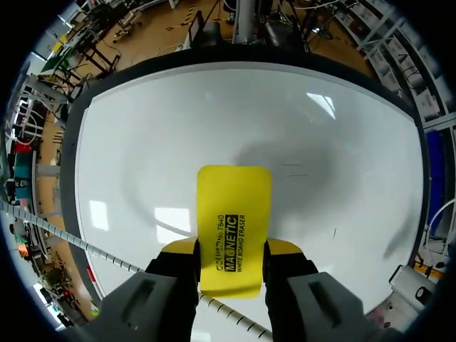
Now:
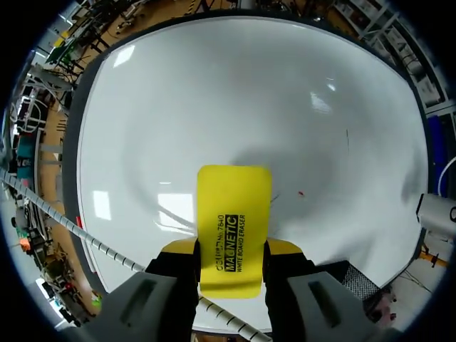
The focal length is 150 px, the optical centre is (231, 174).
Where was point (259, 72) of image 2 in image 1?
hidden
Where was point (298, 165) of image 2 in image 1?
hidden
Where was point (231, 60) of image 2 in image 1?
[221, 153]
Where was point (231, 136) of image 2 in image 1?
hidden
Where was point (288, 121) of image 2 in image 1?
[277, 232]
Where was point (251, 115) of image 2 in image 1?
hidden
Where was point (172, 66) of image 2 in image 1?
[155, 153]
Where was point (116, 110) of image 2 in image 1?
[107, 192]
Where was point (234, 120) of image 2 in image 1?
hidden
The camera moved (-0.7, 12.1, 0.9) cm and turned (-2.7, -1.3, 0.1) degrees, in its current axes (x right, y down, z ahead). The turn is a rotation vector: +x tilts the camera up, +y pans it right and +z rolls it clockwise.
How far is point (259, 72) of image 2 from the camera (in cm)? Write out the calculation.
Match in image 1: hidden, so can't triangulate
Estimated depth ≈ 15.6 cm
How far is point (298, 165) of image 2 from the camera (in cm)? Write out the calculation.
Match in image 1: hidden, so can't triangulate
Estimated depth ≈ 15.4 cm
